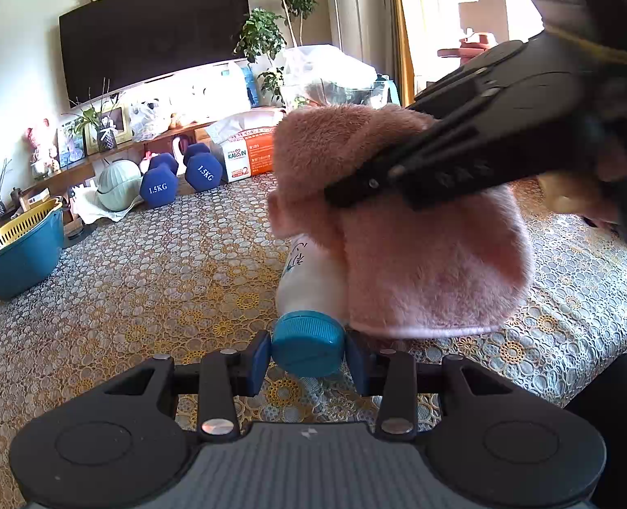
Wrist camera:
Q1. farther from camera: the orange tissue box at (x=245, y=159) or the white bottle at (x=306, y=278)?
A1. The orange tissue box.

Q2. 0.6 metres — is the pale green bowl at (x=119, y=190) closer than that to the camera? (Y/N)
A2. Y.

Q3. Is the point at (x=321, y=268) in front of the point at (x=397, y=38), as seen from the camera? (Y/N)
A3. Y.

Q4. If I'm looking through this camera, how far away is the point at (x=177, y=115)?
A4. ~1.52 metres.

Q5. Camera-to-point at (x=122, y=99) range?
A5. ~1.41 metres.

